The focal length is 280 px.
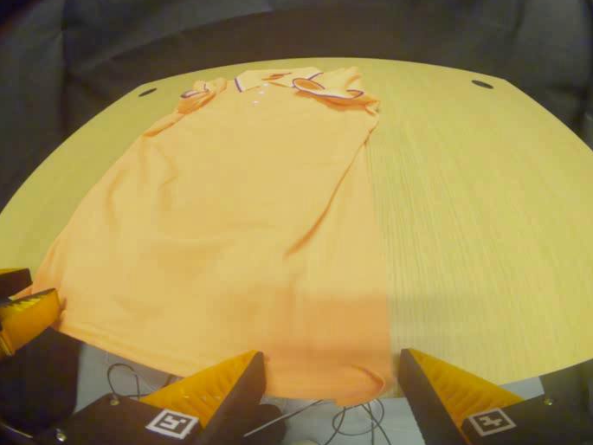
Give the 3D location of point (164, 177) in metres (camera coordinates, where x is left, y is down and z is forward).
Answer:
(0.145, -0.056, 0.273)

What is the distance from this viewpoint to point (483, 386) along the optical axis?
0.077m

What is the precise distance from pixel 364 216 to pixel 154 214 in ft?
0.619

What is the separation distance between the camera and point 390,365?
13.5 centimetres

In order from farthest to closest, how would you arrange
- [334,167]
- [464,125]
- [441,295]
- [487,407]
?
[464,125], [334,167], [441,295], [487,407]

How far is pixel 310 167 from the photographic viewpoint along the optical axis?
0.855 feet

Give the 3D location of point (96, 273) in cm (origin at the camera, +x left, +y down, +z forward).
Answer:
(18.1, 4.6, 19.5)

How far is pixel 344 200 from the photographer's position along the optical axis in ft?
0.748

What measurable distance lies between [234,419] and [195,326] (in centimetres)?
8.9

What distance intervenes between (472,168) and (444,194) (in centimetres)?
6.8

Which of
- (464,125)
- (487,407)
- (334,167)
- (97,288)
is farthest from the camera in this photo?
(464,125)

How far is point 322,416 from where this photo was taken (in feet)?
2.447

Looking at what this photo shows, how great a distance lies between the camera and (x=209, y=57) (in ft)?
2.111

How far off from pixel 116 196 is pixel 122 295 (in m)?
0.143

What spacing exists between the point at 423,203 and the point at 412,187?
2.3 centimetres

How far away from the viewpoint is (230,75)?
56.1 centimetres

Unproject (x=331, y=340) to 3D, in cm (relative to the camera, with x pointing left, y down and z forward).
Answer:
(-2.0, 8.0, 15.0)

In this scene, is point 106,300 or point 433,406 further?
point 106,300

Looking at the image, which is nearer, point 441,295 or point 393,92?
point 441,295

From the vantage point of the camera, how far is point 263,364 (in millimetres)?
141

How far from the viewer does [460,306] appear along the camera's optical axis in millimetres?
152

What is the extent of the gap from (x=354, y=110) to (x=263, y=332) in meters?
0.316

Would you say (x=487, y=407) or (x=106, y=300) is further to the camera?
(x=106, y=300)
